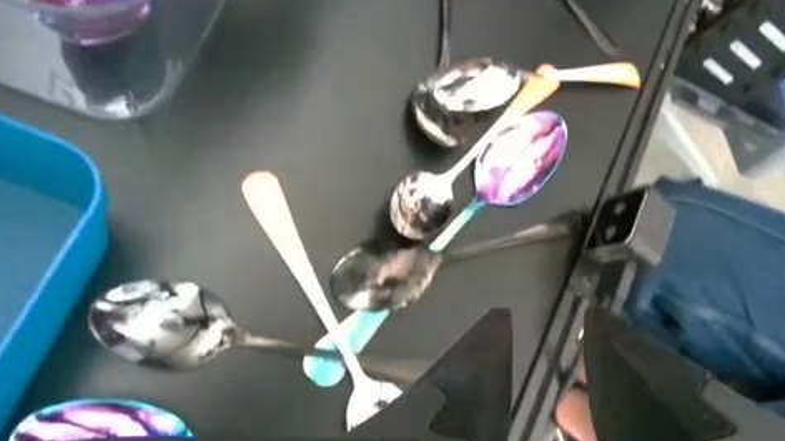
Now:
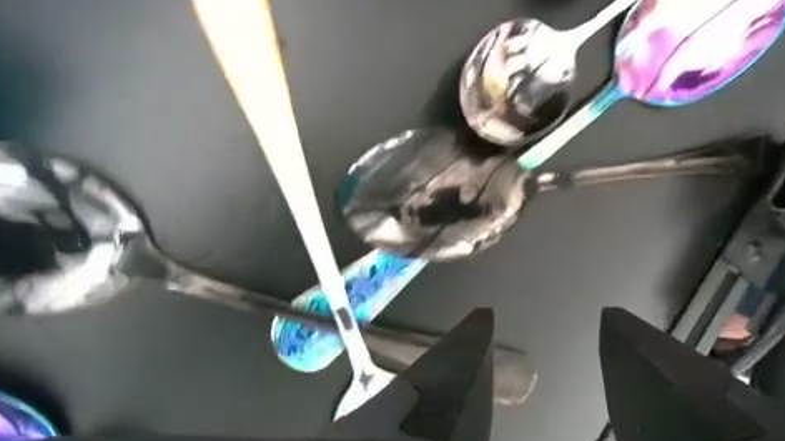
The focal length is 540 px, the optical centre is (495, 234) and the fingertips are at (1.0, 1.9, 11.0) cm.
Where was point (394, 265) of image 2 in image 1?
[369, 317]
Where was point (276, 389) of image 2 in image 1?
[309, 398]
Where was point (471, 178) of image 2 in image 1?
[404, 262]
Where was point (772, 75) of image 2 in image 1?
[572, 177]
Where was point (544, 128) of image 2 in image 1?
[439, 228]
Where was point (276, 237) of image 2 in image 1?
[299, 310]
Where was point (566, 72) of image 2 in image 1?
[447, 195]
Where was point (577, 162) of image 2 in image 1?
[466, 242]
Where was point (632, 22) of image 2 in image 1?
[480, 163]
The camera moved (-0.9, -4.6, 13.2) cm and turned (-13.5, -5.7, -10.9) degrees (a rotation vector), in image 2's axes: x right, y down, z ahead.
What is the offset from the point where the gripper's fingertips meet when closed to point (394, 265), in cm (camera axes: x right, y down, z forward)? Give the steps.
Match in image 1: (369, 317)
Lens distortion: small
Without the rotation = (369, 317) rotated by (13.5, 5.7, 10.9) degrees = (424, 170)
Parallax in y = 170 - 265 = -95 px
Pixels from centre = 170 - 234 = -64 px
Depth = (focal length * move down - pixels from centre * move ahead) / parallax = (540 * (-4.6) - (-64) * 13.2) / (-95) = (-2484 - (-844.8)) / (-95) = -1639.2 / (-95) = 17.3 cm
Right of the camera = (x - centre x) * depth / focal length = (394 - 495) * 17.3 / 540 = -3.2 cm
Down from the camera = (y - centre y) * depth / focal length = (265 - 234) * 17.3 / 540 = 1.0 cm
Offset = (right, down, depth) - fingertips = (-3.2, 1.0, 17.3) - (1.0, 1.9, 11.0) = (-4.2, -0.9, 6.3) cm
Between the fingers? no
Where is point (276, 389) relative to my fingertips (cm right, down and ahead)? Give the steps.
Match in image 1: (309, 398)
Lens distortion: small
Without the rotation = (309, 398) rotated by (13.5, 5.7, 10.9) degrees = (358, 234)
Parallax in y = 234 - 389 = -155 px
Pixels from centre = 234 - 234 = 0 px
Depth = (focal length * move down - pixels from centre * move ahead) / parallax = (540 * (-4.6) - 0 * 13.2) / (-155) = (-2484 - 0) / (-155) = -2484 / (-155) = 16.0 cm
Right of the camera = (x - centre x) * depth / focal length = (276 - 495) * 16.0 / 540 = -6.5 cm
Down from the camera = (y - centre y) * depth / focal length = (389 - 234) * 16.0 / 540 = 4.6 cm
Offset = (right, down, depth) - fingertips = (-6.5, 4.6, 16.0) - (1.0, 1.9, 11.0) = (-7.5, 2.7, 5.0) cm
Between the fingers? no
